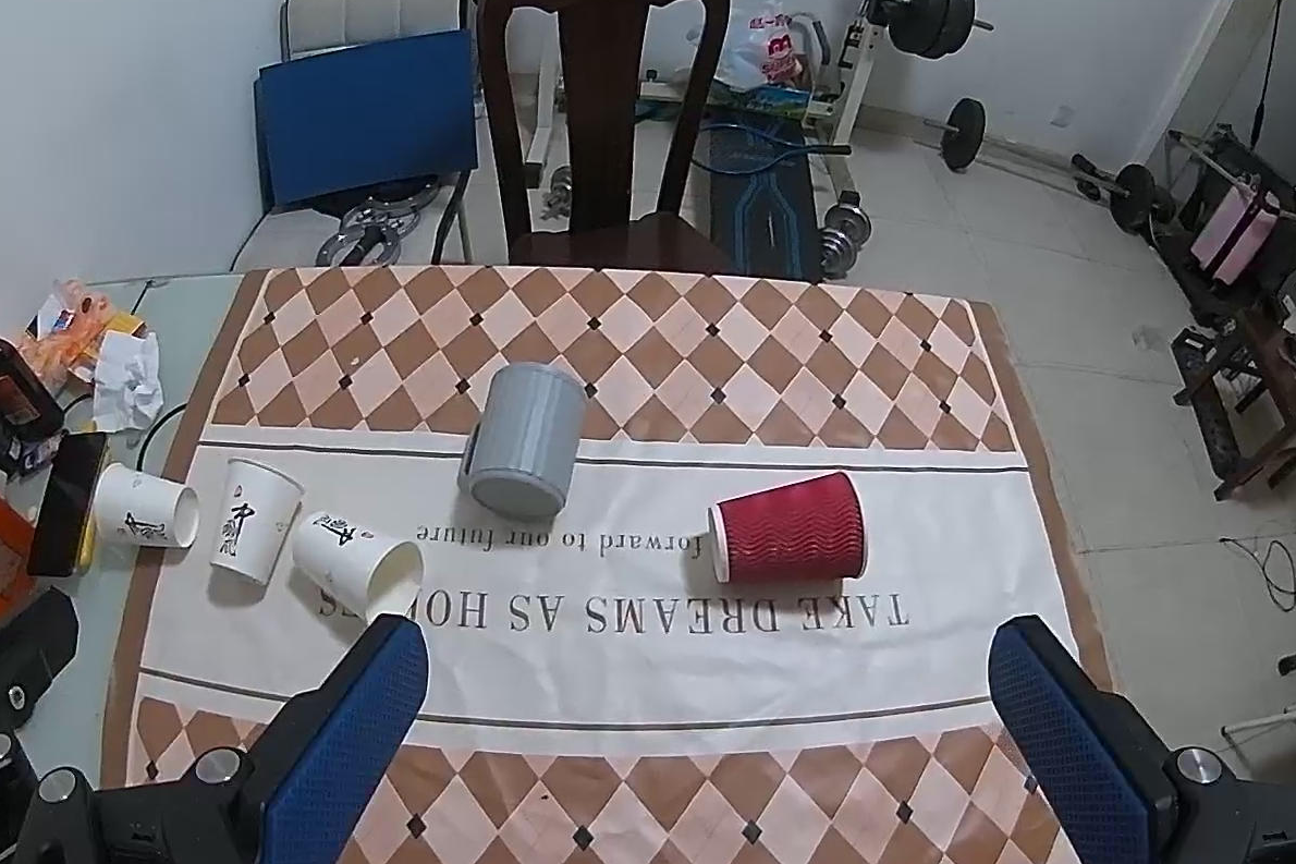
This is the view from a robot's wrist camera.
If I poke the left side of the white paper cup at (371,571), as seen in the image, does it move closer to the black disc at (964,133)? yes
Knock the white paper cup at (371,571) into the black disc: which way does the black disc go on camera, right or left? right
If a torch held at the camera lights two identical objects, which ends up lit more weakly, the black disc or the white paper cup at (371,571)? the black disc
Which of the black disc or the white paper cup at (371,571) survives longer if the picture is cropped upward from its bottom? the black disc
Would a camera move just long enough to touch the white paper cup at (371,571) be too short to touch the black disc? yes
